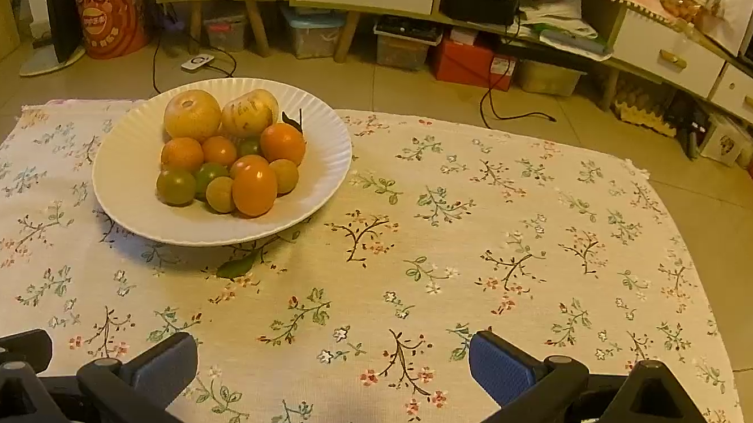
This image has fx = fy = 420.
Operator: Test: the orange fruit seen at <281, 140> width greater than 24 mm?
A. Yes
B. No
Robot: A
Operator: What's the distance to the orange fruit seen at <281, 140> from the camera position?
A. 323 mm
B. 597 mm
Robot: A
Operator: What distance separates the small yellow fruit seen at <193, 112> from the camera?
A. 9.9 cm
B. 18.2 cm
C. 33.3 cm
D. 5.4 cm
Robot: C
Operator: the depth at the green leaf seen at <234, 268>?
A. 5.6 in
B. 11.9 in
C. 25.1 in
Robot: B
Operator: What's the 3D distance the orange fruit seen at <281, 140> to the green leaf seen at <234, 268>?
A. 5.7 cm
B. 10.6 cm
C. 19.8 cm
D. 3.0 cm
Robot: B
